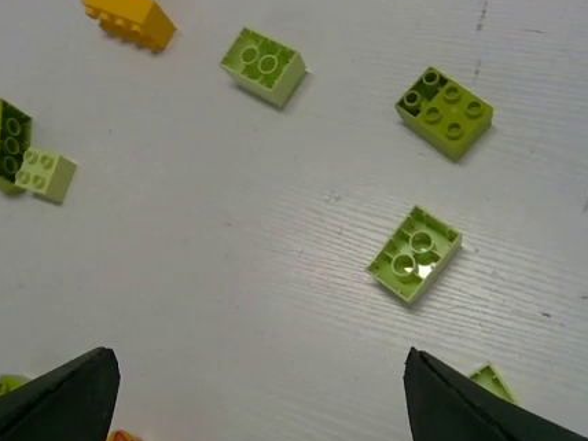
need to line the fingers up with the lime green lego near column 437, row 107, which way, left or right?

Pretty sure it's right.

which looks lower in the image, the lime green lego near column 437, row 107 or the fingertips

In the image, the fingertips appear lower than the lime green lego near column 437, row 107.

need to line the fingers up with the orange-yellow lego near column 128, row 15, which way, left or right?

Pretty sure it's left.

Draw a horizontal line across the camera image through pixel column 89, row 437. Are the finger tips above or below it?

The finger tips appear above pixel column 89, row 437 in the camera image.

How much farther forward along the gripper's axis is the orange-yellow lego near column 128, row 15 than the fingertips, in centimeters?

Approx. 31.7 cm.

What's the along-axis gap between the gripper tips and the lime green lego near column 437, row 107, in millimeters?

I'd say 201 mm.

